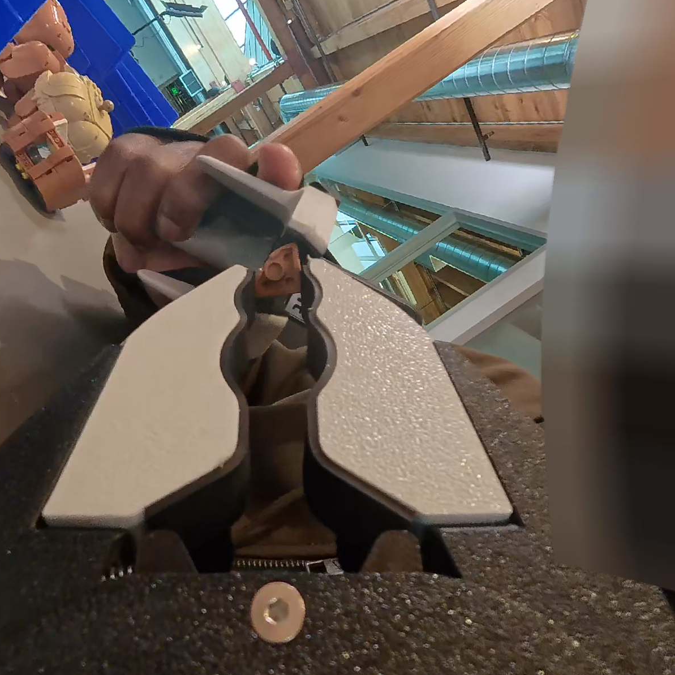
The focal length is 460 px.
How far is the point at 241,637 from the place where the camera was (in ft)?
0.163

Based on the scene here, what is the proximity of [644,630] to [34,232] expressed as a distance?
345mm

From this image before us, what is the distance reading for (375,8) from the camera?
4371 mm

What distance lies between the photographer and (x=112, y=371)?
0.084m

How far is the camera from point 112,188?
0.621 ft

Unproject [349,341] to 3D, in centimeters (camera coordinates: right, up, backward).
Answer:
(0.2, 0.0, -9.6)

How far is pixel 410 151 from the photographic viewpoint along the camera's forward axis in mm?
4752

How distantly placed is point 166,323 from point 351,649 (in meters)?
0.070

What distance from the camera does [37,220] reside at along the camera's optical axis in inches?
11.68

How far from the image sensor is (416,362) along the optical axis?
9.3cm

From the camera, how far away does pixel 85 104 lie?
36.1 cm

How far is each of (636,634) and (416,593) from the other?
25 mm

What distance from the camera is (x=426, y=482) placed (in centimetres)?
7.2

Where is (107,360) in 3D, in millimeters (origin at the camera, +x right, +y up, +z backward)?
(-46, -4, -86)

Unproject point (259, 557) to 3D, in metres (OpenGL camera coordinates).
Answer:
(-0.039, -0.103, -0.225)
